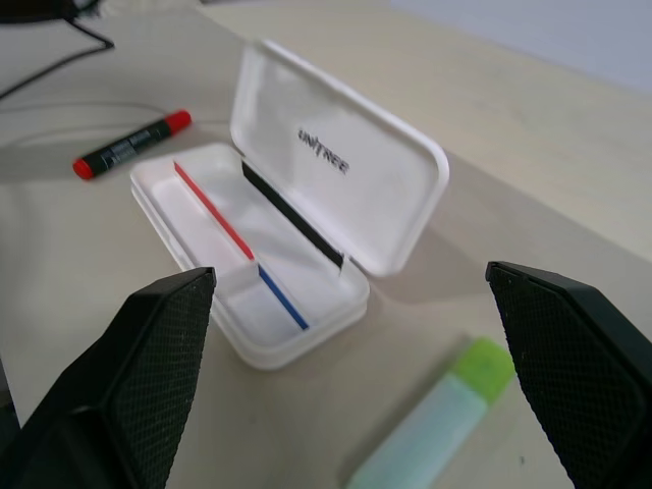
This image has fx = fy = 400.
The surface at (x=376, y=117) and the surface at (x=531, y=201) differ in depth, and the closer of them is the surface at (x=376, y=117).
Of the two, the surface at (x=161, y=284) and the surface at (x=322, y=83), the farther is the surface at (x=322, y=83).
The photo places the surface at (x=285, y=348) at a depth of 208 mm.
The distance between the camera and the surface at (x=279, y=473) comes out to 177 mm.
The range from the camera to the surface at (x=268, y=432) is 189 mm.
